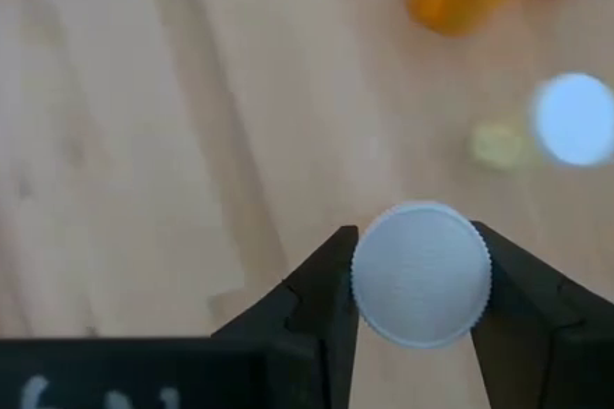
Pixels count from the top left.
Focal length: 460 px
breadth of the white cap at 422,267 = 2.5 cm
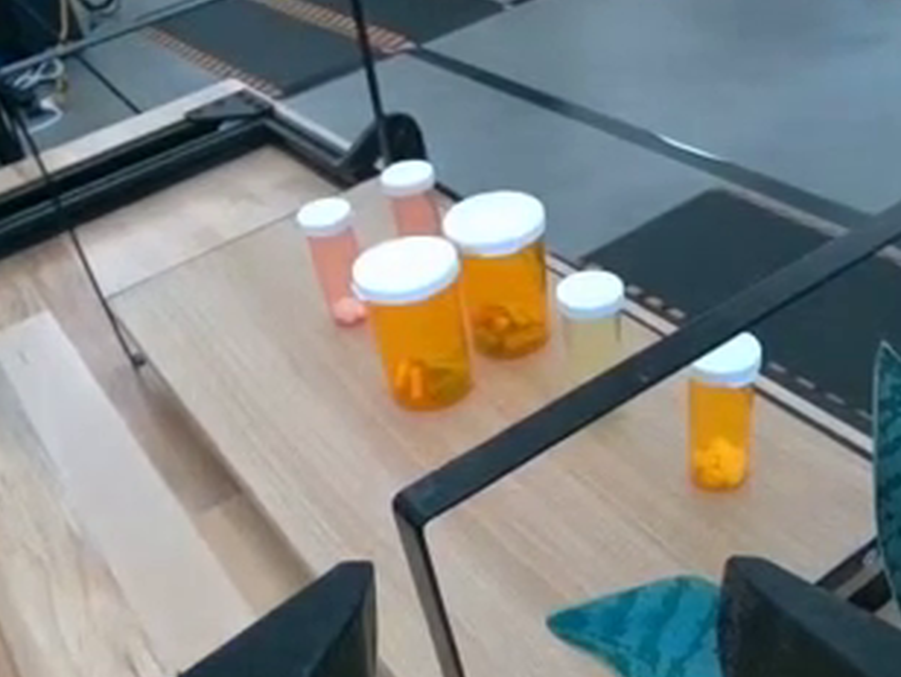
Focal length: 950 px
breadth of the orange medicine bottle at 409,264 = 4.0 cm
